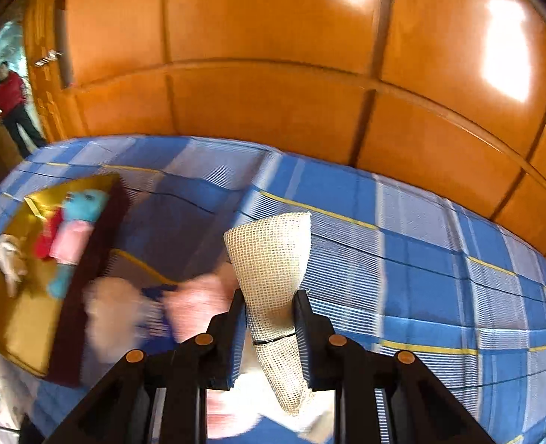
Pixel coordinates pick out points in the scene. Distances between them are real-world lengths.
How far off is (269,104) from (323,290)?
0.321 metres

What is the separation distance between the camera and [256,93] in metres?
0.361

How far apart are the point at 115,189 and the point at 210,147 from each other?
19.3cm

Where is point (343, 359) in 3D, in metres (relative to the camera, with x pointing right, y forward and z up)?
(0.024, 0.065, -0.046)

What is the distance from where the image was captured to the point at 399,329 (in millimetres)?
195

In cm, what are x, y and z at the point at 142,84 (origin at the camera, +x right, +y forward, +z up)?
(-28.3, 38.0, 30.8)

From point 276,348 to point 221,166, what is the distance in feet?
1.001

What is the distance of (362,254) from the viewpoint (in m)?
0.258

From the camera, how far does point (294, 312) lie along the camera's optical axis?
0.349ft

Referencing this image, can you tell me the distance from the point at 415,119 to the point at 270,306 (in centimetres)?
38.2

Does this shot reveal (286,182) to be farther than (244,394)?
Yes

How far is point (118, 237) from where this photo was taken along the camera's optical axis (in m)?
0.242

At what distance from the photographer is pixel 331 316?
8.06 inches

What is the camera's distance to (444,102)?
263mm

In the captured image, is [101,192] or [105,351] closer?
[105,351]

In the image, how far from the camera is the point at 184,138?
411 millimetres

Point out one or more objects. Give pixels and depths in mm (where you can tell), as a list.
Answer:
- mesh roll (271, 269)
- bed (443, 272): 246 mm

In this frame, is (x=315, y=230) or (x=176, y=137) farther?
(x=176, y=137)
